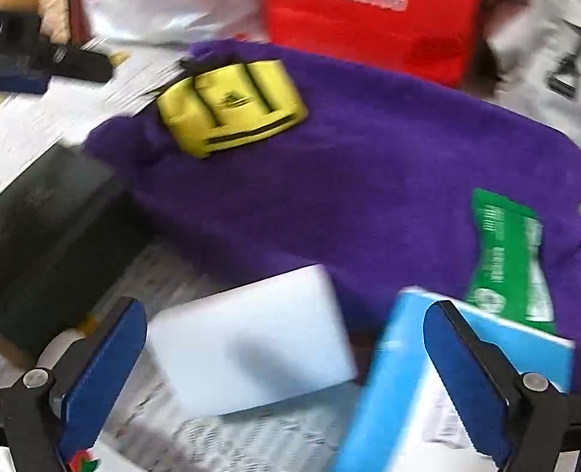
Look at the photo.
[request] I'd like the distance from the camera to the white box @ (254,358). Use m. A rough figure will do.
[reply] 0.15 m
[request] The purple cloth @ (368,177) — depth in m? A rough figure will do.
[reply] 0.26 m
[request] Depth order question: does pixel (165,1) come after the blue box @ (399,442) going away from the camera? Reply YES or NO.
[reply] YES
